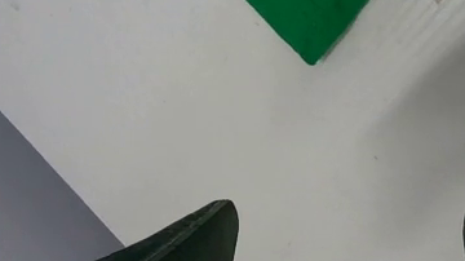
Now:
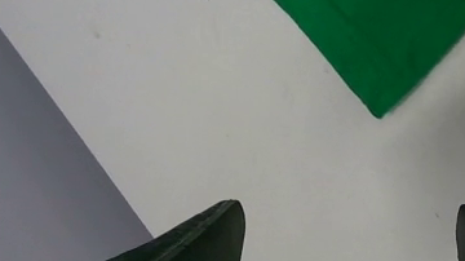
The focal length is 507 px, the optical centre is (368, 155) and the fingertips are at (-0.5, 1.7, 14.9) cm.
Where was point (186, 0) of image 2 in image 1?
out of view
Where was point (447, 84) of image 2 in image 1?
[376, 27]
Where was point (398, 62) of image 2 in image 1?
[326, 8]
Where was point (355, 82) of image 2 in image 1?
[286, 32]
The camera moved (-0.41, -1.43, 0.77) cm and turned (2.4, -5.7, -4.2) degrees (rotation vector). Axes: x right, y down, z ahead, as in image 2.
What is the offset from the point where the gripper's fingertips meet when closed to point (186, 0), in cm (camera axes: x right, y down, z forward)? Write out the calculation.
In image 1: out of view, so can't triangulate
Depth by eye ~ 25.4 cm
Right of the camera = (x - centre x) * depth / focal length = (186 - 368) * 25.4 / 507 = -9.1 cm
Down from the camera = (y - centre y) * depth / focal length = (0 - 155) * 25.4 / 507 = -7.8 cm
Offset = (right, down, depth) - fingertips = (-9.1, -7.8, 25.4) - (-0.5, 1.7, 14.9) = (-8.6, -9.5, 10.5) cm
Is that point where the fingertips would close? no
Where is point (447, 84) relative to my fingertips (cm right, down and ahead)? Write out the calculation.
In image 1: (376, 27)
Lens distortion: small
Corrected for the turn = (376, 27) rotated by (-2.4, 5.7, 4.2) degrees = (435, 51)
Shift in y = 51 - 84 = -33 px
Pixels from centre = 51 - 155 = -104 px
Depth = (focal length * move down - pixels from centre * move ahead) / shift = (507 * (-1.43) - (-104) * 0.77) / (-33) = (-725.01 - (-80.08)) / (-33) = -644.93 / (-33) = 19.5 cm
Right of the camera = (x - centre x) * depth / focal length = (447 - 368) * 19.5 / 507 = 3.0 cm
Down from the camera = (y - centre y) * depth / focal length = (84 - 155) * 19.5 / 507 = -2.7 cm
Offset = (right, down, depth) - fingertips = (3.0, -2.7, 19.5) - (-0.5, 1.7, 14.9) = (3.5, -4.4, 4.6) cm
Is that point where the fingertips would close? no
